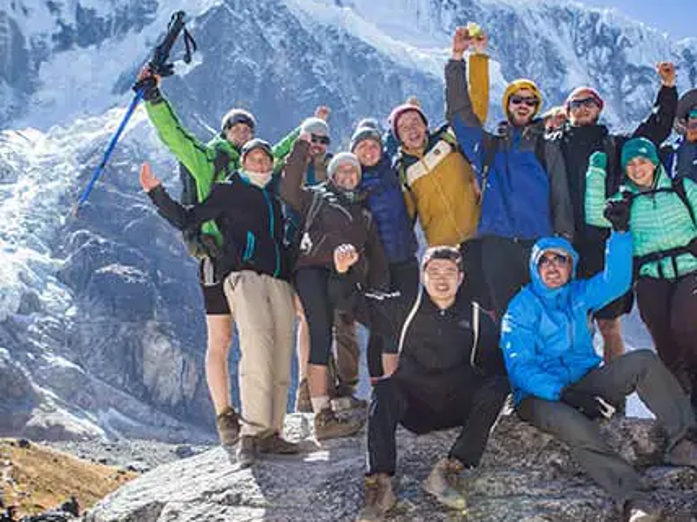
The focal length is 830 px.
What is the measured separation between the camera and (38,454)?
102 ft

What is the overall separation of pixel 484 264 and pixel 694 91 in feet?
8.70

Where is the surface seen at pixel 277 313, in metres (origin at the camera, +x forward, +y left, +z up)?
(8.30, 0.71, -0.53)

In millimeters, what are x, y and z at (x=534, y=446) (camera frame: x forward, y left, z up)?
(7313, -1678, -1670)

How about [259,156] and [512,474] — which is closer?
[512,474]

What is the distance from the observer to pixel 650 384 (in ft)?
20.8

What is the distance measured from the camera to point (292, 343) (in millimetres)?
8540

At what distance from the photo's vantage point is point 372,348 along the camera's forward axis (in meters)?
8.56

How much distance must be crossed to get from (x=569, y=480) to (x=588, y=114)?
3.67 m

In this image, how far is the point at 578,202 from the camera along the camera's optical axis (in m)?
8.14

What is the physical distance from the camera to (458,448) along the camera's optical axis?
6.59 metres

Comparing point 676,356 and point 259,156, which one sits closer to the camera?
point 676,356

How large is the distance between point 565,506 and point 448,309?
186 centimetres

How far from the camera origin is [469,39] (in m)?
9.02

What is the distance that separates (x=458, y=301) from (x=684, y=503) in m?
2.41

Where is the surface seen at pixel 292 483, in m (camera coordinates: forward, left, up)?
(7.45, 0.51, -2.03)

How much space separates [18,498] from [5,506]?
4.93 feet

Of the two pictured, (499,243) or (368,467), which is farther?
(499,243)

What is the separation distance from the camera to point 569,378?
6.61 meters

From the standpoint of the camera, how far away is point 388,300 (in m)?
7.76

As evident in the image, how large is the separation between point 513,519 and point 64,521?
56.7 feet
